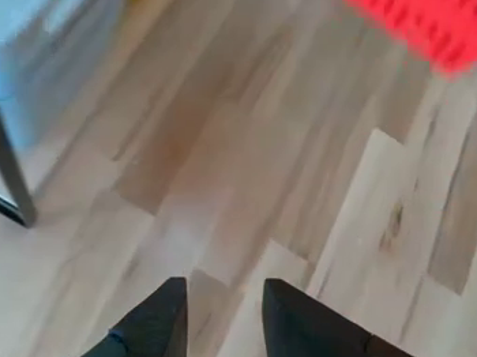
> What's the z-distance of the red basket at pixel <459, 15> from the camera in mm? Roughly is fine.
around 176 millimeters
> Would the gripper have to move left or right to meet the red basket at pixel <459, 15>?
right
> wrist camera vertical offset from the gripper axis to the red basket at pixel <459, 15>
Give it in mm. Roughly is fine.
up by 74 millimeters
